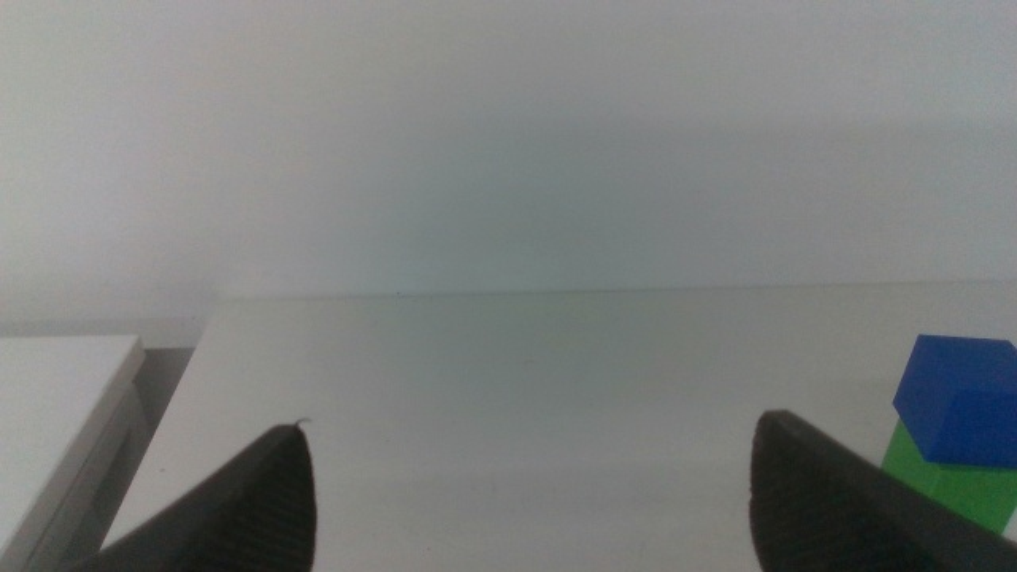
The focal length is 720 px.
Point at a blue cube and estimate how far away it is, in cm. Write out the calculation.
Location: (955, 402)
Edge pixels: (955, 337), (955, 463)
Apparent span = 463 - 337 = 126 px
Actual span: about 6.8 cm
Depth = focal length * actual span / apparent span = 720 * 6.8 / 126 = 38.9 cm
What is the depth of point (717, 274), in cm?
73.0
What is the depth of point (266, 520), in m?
0.098
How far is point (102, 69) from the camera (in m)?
0.576
